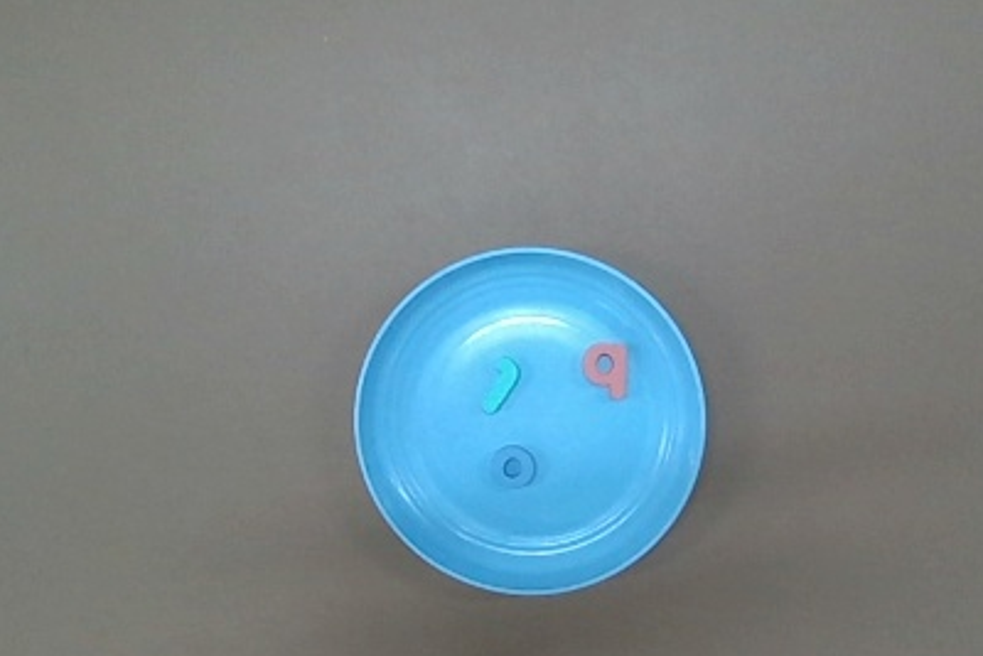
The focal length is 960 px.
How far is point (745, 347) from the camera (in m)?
0.554
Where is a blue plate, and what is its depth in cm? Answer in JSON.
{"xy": [419, 512], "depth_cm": 55.1}
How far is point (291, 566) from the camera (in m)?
0.569
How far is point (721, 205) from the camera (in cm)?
54.5
